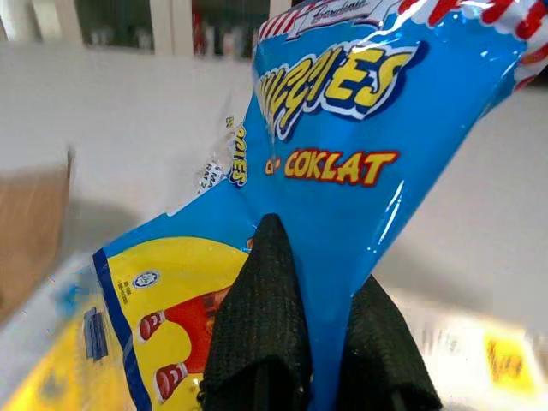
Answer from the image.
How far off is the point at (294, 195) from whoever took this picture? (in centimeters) 8.3
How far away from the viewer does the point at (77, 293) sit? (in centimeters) 18.7
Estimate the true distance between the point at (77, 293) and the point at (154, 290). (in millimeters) 106
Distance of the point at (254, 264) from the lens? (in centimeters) 7.1
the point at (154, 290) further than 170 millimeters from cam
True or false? false
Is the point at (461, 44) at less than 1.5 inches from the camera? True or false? false
